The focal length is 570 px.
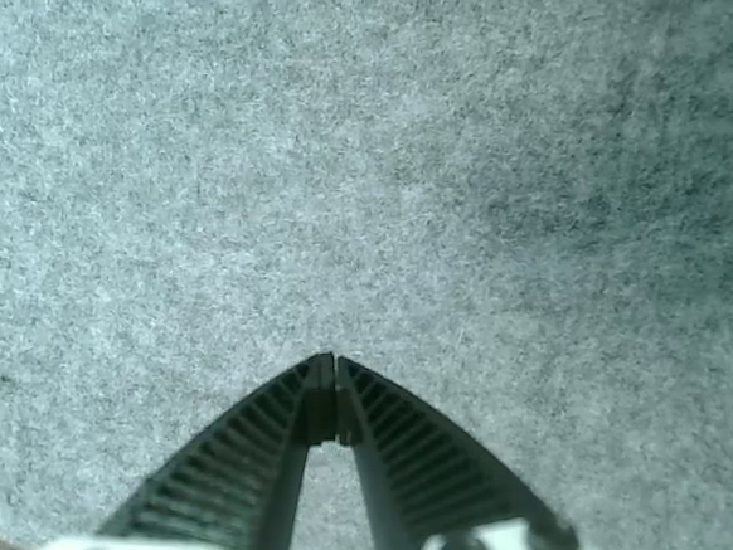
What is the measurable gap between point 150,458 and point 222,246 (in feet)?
0.312

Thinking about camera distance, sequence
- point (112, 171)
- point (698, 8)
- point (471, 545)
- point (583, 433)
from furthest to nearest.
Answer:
1. point (112, 171)
2. point (583, 433)
3. point (698, 8)
4. point (471, 545)

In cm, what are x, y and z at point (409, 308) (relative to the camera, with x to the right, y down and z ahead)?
(1.5, 1.2, 19.9)

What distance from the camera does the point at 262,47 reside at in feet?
0.651

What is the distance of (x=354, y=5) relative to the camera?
18.9cm

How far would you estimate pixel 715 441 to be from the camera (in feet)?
0.591

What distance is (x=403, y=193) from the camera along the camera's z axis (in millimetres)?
194

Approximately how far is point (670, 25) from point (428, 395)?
139 millimetres

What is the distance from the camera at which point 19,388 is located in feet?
0.806

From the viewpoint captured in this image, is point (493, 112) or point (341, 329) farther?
point (341, 329)

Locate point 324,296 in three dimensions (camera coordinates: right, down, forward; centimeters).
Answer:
(-1.5, 0.8, 20.7)

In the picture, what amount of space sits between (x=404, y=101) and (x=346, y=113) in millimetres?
20

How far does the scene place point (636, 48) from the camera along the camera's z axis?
17.1 centimetres

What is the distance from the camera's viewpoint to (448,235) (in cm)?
19.2

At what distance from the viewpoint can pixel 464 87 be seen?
0.184 m

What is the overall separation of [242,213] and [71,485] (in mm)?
143

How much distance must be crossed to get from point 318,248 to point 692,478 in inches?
5.69

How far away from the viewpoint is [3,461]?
253 millimetres

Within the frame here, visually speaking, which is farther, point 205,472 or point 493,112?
point 493,112

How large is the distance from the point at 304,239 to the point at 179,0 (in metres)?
0.096

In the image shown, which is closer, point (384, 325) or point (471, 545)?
point (471, 545)

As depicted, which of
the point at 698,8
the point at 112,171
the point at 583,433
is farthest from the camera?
the point at 112,171

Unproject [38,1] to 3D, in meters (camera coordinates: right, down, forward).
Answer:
(-0.126, -0.105, 0.217)
